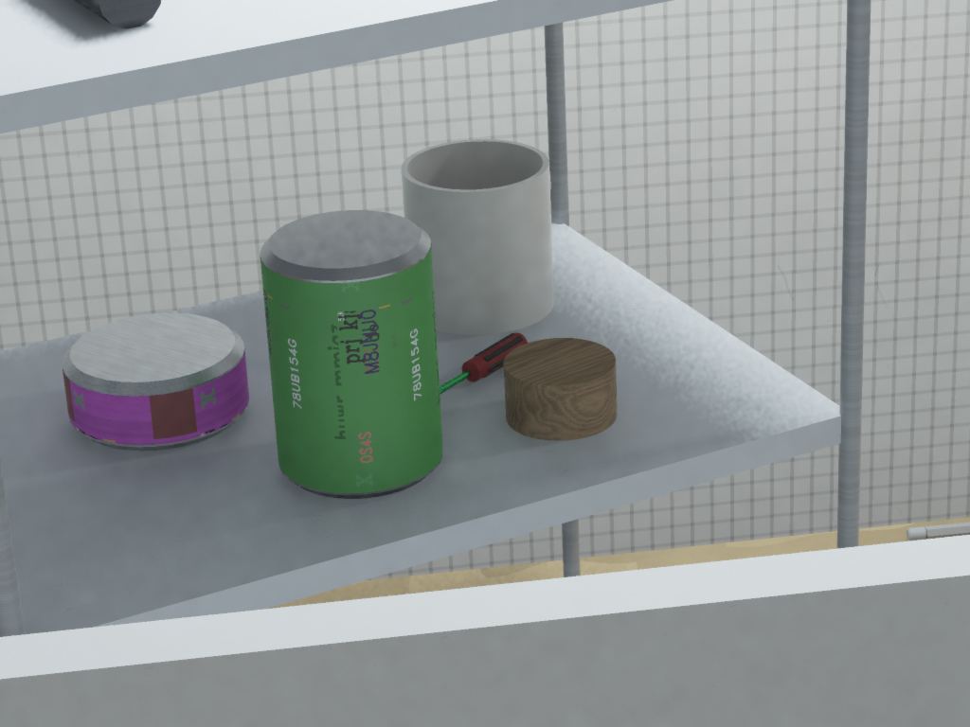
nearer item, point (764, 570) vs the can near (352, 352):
point (764, 570)
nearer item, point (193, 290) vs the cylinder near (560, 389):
cylinder near (560, 389)
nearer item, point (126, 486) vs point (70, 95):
point (70, 95)
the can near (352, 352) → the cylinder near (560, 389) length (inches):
4.4
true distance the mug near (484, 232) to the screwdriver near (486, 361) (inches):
2.7
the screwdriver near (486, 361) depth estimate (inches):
47.1
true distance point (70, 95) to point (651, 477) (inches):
13.1
